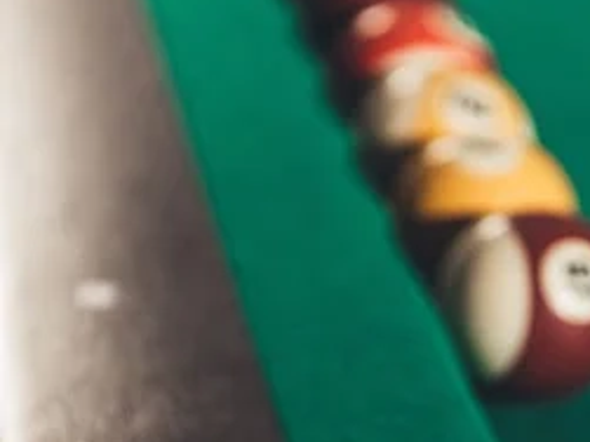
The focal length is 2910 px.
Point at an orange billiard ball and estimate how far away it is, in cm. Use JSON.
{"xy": [440, 109], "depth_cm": 97.6}
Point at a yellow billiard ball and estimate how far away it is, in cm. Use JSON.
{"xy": [483, 182], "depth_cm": 93.6}
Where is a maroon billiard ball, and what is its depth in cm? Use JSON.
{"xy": [405, 43], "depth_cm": 102.7}
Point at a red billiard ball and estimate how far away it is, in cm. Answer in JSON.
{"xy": [539, 304], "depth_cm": 87.9}
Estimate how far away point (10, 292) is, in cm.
87.7
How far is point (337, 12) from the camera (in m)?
1.08
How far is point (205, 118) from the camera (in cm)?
98.6
